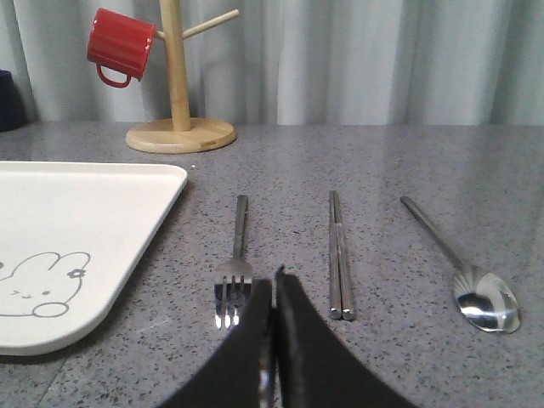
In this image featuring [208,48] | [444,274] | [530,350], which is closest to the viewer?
[530,350]

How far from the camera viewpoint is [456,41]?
0.602m

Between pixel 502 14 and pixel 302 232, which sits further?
pixel 502 14

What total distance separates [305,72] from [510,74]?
301mm

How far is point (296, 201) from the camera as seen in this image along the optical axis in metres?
0.398

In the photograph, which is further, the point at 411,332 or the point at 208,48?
the point at 208,48

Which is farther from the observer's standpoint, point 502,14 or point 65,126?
point 65,126

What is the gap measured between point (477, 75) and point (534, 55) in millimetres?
81

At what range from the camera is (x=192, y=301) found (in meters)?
0.262

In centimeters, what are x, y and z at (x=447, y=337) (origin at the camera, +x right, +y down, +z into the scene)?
(9.9, 7.9, 23.5)

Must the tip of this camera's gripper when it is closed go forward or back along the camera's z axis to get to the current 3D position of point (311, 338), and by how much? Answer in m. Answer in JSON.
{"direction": "back", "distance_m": 0.036}

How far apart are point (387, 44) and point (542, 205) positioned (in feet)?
1.058

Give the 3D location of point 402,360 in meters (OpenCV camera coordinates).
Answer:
(0.069, 0.086, 0.218)

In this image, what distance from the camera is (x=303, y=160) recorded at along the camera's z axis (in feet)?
1.665

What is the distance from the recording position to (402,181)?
0.445 meters

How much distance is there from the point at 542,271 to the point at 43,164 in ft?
1.555

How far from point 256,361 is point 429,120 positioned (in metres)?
0.648

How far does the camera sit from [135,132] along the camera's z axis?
0.572 m

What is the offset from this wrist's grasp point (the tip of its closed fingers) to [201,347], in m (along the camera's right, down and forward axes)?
(-0.039, 0.051, 0.110)

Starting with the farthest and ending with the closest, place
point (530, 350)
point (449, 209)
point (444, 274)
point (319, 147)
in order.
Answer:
1. point (319, 147)
2. point (449, 209)
3. point (444, 274)
4. point (530, 350)

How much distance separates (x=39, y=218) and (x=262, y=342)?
0.341 meters

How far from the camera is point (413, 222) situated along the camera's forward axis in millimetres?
360

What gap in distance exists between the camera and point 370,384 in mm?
66

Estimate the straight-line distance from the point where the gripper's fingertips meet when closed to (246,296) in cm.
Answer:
14.6

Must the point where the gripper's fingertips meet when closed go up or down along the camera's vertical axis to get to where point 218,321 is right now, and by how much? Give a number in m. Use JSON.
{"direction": "down", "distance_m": 0.043}

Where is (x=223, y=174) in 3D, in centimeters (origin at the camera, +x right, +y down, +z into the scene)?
(-5.0, -2.2, 46.3)

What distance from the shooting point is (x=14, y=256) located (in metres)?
0.306
